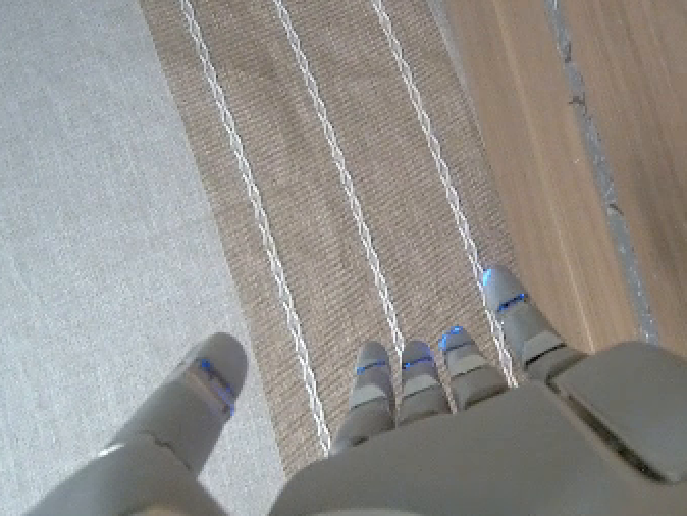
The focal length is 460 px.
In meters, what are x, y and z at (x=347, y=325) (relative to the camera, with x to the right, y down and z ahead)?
(0.007, 0.069, 0.499)

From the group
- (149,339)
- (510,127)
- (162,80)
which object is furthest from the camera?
(162,80)

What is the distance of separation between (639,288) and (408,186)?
0.32 m

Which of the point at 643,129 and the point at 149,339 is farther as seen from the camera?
the point at 149,339

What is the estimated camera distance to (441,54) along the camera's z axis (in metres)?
0.53

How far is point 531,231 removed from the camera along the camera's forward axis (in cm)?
38.6

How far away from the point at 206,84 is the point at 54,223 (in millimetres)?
233

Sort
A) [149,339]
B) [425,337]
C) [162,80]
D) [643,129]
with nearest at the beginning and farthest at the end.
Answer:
[643,129] < [425,337] < [149,339] < [162,80]

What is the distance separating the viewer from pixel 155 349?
537 mm

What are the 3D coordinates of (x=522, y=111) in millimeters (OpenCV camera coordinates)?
(134, -99, 332)

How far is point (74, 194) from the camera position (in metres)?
0.59

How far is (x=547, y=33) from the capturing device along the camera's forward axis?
260 millimetres

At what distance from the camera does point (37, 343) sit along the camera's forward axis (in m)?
0.57

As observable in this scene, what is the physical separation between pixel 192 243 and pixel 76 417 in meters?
0.22

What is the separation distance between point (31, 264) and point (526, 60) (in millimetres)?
572

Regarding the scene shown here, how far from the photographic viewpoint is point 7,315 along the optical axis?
1.906 ft

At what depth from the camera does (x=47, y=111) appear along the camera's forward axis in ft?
2.03

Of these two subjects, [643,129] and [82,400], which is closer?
[643,129]

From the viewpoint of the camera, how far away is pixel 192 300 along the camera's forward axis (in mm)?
538

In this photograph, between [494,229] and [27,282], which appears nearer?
[494,229]

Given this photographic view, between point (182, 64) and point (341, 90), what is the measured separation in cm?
19.5

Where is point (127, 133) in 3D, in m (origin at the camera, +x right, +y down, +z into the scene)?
(-0.247, -0.130, 0.591)

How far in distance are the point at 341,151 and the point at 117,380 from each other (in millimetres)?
344
